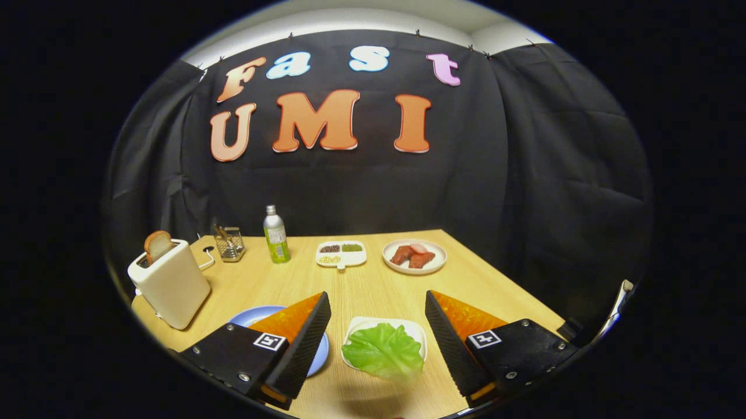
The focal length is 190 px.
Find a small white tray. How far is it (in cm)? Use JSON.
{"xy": [408, 326], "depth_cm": 29.1}
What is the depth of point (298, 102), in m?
0.609
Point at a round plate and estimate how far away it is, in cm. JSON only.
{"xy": [434, 255], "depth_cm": 55.8}
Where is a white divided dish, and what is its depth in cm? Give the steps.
Position in the image: (341, 254)
Opposite edges: (316, 254), (366, 254)
Apparent size = 366 - 316 = 50 px
Real size: about 15.8 cm
Distance from the camera = focal length * real size / apparent size = 190 * 15.8 / 50 = 60.0 cm
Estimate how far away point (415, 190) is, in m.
0.809
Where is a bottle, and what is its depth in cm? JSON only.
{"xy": [275, 235], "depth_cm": 49.1}
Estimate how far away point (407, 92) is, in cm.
65.3
